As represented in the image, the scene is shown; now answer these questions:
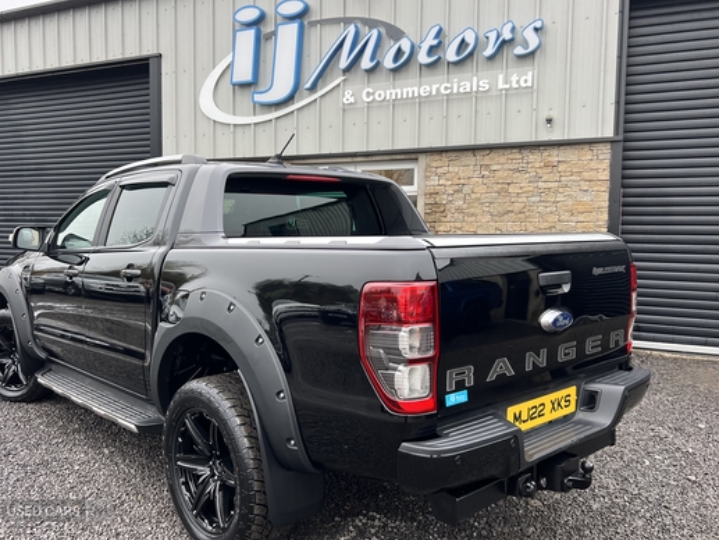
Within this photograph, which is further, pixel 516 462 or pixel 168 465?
pixel 168 465

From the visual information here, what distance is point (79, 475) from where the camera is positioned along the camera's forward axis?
3.20 metres

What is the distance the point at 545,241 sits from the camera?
2.38 metres

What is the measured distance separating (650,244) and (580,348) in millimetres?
5246

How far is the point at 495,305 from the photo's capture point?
212cm

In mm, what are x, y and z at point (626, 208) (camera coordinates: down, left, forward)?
(-763, -3293, 7102)

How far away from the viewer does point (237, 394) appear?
2391mm

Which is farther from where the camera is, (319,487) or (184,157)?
(184,157)

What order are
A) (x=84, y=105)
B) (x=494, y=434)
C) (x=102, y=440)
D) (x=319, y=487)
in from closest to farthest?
(x=494, y=434)
(x=319, y=487)
(x=102, y=440)
(x=84, y=105)

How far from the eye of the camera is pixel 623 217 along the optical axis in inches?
280

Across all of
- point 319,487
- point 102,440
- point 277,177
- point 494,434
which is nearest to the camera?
point 494,434

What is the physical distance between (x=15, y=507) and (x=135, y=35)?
8.52 metres

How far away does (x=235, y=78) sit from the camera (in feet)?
28.1

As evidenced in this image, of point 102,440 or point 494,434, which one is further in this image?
point 102,440

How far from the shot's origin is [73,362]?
367 cm

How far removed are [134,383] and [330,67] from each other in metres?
6.20

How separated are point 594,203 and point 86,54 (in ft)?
28.4

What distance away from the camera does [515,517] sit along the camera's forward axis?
284cm

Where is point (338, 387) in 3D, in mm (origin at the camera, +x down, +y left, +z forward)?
(421, 75, 2017)

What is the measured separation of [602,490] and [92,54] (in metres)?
10.2

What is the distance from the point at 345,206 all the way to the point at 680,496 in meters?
2.50

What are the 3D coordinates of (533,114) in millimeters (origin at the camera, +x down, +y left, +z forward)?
(-1931, -2162, 7132)

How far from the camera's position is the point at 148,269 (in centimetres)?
288
